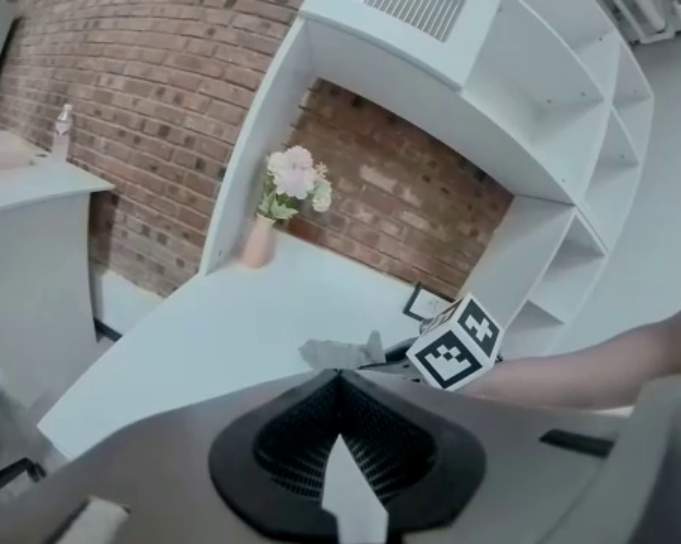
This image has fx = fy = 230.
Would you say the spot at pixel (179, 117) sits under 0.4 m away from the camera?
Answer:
nope
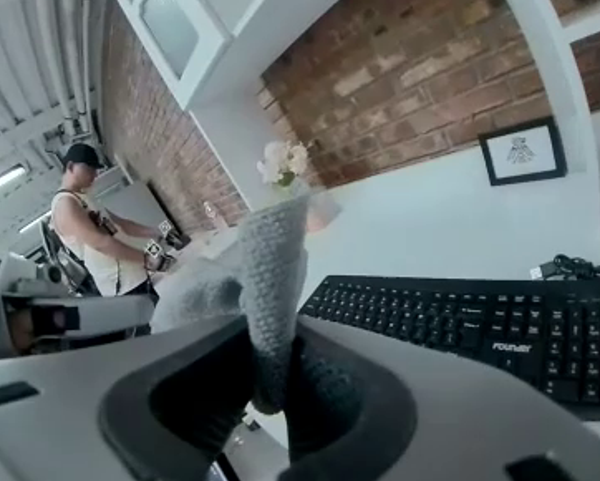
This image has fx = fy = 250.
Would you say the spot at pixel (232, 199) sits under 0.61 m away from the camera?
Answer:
nope
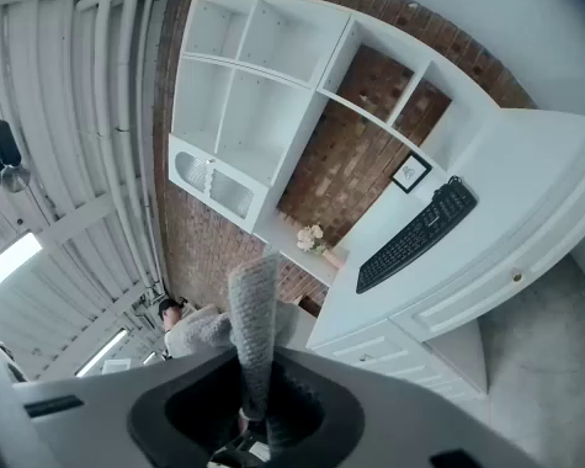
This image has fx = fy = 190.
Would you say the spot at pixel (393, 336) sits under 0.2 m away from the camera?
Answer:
nope
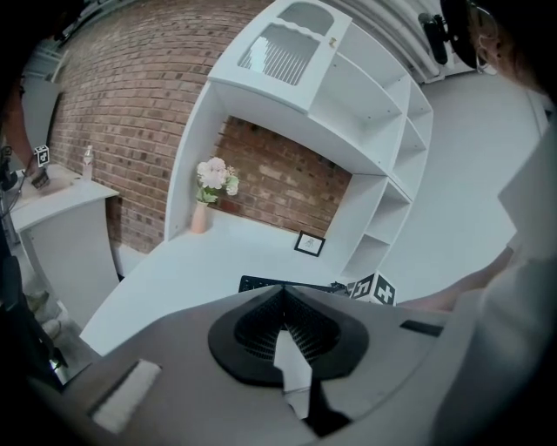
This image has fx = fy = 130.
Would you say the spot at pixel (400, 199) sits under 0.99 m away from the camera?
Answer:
yep
